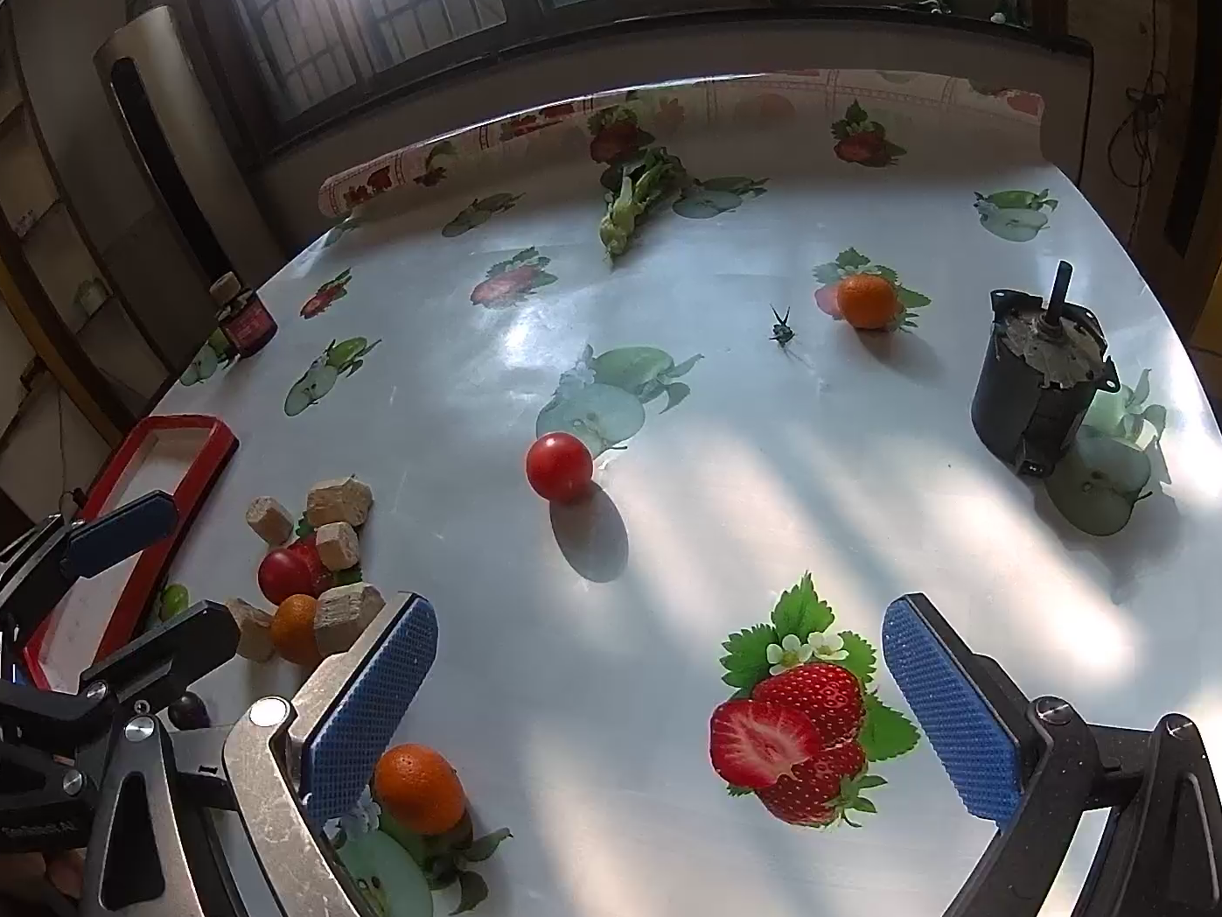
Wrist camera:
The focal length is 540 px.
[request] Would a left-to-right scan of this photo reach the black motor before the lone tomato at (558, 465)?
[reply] no
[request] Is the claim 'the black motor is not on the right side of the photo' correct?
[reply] no
